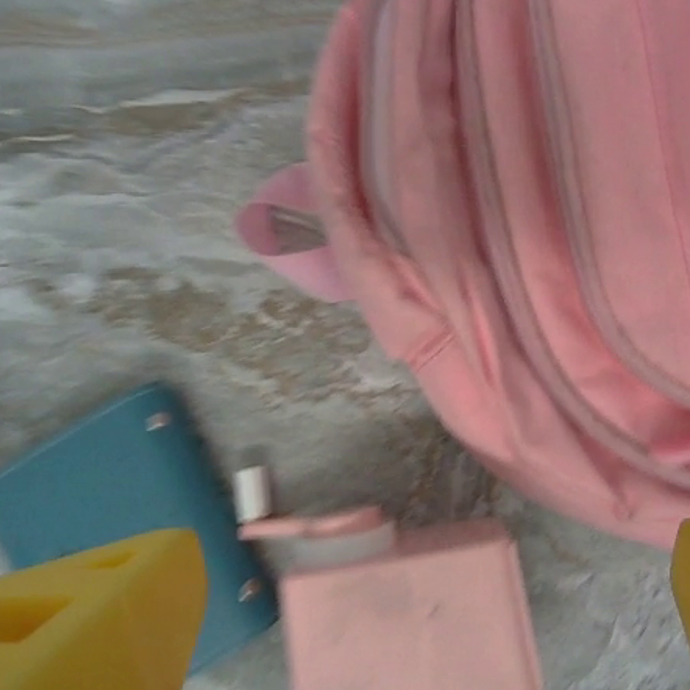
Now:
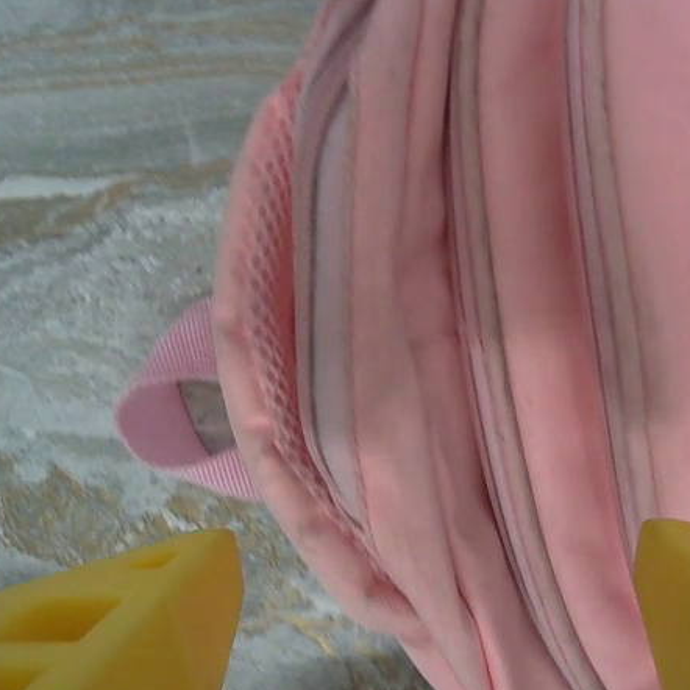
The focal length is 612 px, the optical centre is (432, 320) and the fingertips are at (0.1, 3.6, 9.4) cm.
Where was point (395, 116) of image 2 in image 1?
out of view
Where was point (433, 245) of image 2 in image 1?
[444, 91]
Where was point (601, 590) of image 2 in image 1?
[560, 306]
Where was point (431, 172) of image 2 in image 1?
[443, 42]
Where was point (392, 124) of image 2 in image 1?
[418, 2]
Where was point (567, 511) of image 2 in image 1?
[534, 253]
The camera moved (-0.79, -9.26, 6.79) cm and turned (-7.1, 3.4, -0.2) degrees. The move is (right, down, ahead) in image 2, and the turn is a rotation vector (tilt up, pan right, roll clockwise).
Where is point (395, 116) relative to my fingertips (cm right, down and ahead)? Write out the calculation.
In image 1: out of view, so can't triangulate
Depth ~ 12.1 cm
Right of the camera = (x - centre x) * depth / focal length = (395 - 432) * 12.1 / 612 = -0.7 cm
Down from the camera = (y - centre y) * depth / focal length = (116 - 320) * 12.1 / 612 = -4.0 cm
From the fingertips = (right, down, depth) - fingertips = (-0.7, -4.0, 12.1) - (0.1, 3.6, 9.4) = (-0.8, -7.6, 2.7) cm
Would closing now pinch that exact spot? no
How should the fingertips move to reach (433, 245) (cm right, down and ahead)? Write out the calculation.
In image 1: (444, 91)
Lens distortion: small
With the camera's turn undone = (444, 91) rotated by (7.1, -3.4, 0.2) degrees = (408, 0)
Disparity in y = 0 - 245 = -245 px
Pixels from centre = 0 - 320 = -320 px
Depth = (focal length * move down - pixels from centre * move ahead) / disparity = (612 * (-9.26) - (-320) * 6.79) / (-245) = (-5667.12 - (-2172.8)) / (-245) = -3494.32 / (-245) = 14.3 cm
Right of the camera = (x - centre x) * depth / focal length = (433 - 432) * 14.3 / 612 = 0.0 cm
Down from the camera = (y - centre y) * depth / focal length = (245 - 320) * 14.3 / 612 = -1.8 cm
From the fingertips = (right, down, depth) - fingertips = (0.0, -1.8, 14.3) - (0.1, 3.6, 9.4) = (-0.1, -5.4, 4.9) cm
Would closing now pinch that exact spot? no
